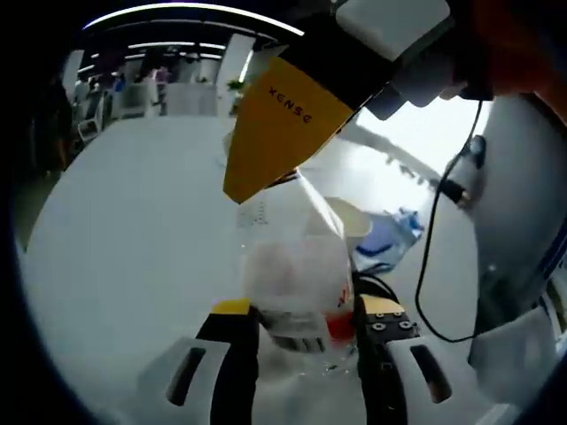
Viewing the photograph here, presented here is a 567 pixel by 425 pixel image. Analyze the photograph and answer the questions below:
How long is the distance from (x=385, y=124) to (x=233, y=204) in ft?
8.81

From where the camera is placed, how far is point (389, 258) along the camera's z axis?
0.29 m

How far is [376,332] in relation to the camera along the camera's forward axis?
6.8 cm

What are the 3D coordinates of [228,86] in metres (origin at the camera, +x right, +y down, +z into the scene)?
(-1.305, -2.339, 2.540)

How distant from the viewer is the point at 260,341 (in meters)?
0.14

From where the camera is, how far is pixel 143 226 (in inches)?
7.10

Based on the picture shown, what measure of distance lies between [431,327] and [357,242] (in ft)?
0.66

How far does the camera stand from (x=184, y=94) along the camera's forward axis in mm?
861

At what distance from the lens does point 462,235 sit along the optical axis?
24.88 inches

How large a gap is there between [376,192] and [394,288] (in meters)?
0.39

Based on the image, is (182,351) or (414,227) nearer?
(182,351)

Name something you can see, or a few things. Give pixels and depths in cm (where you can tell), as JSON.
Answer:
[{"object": "red-and-white label", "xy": [339, 327], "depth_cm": 8.9}, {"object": "crumpled blue wrapper", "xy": [386, 248], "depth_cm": 31.1}, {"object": "coiled black cable", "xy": [381, 288]}, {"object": "cream paper cup", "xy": [347, 221]}, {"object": "white round table", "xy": [133, 230]}]

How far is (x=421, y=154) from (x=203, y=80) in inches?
207.59

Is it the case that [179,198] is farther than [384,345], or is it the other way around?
[179,198]

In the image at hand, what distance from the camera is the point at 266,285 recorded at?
87mm

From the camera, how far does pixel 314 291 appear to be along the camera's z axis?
84mm

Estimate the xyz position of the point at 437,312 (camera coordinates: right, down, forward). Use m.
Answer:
(0.226, 0.158, 0.224)

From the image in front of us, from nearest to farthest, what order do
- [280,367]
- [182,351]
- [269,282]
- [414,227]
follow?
[182,351] < [269,282] < [280,367] < [414,227]
